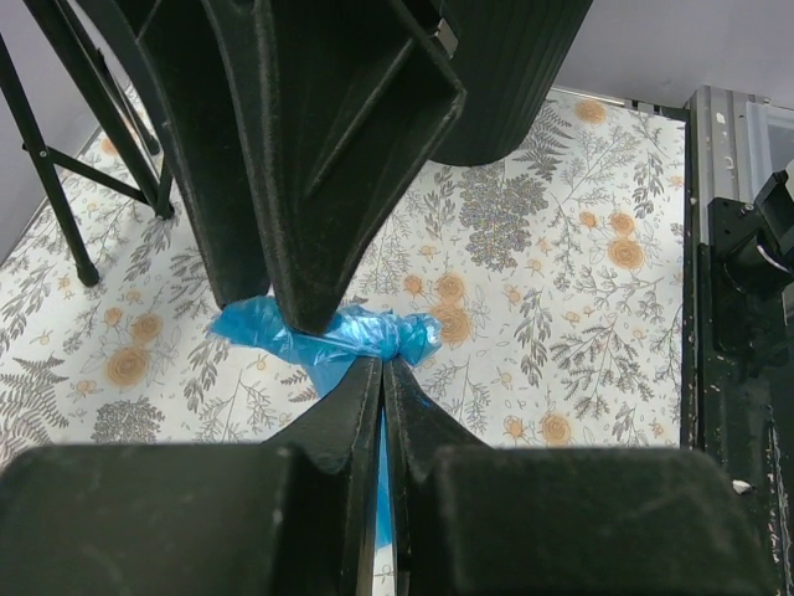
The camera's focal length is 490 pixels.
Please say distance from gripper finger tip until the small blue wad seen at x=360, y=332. roughly 0.6 in
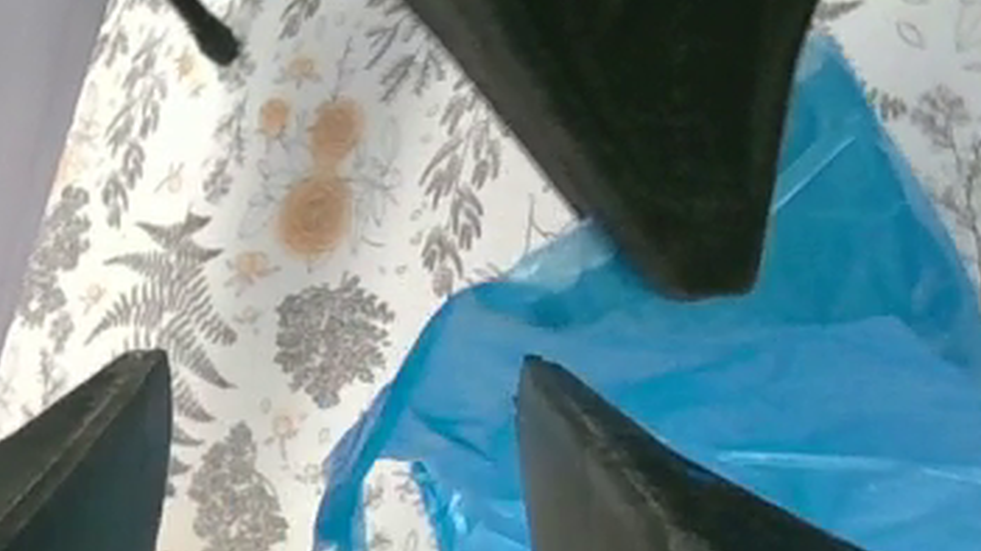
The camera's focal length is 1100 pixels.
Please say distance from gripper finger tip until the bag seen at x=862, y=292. roughly 2.9 in
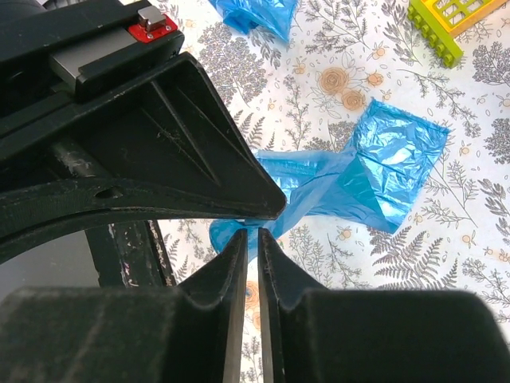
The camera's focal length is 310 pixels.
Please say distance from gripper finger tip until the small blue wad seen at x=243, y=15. roughly 16.6 in
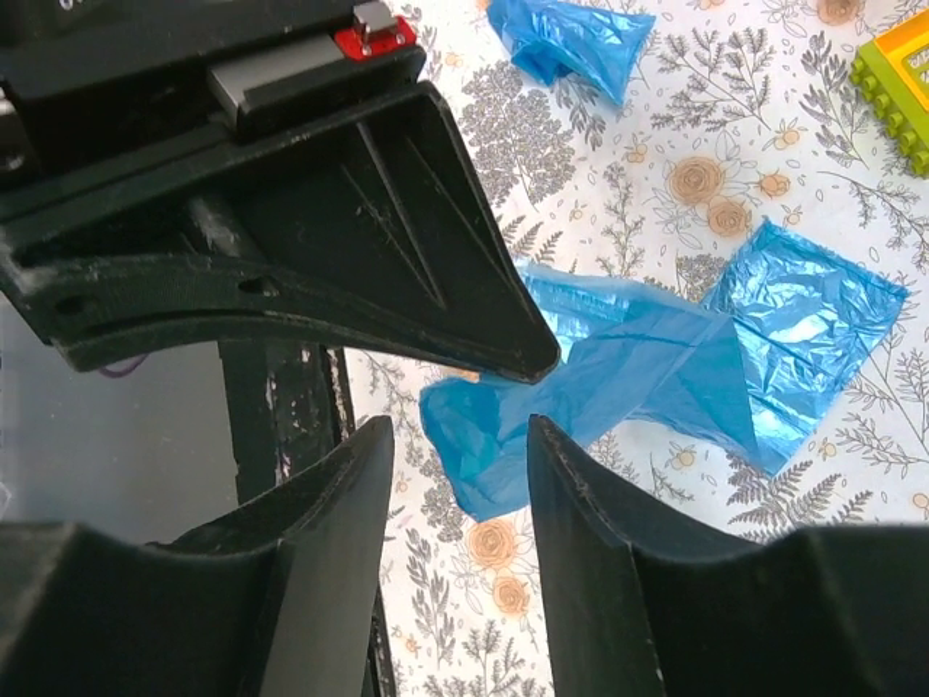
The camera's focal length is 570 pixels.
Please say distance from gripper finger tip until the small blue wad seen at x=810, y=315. roughly 13.6 in
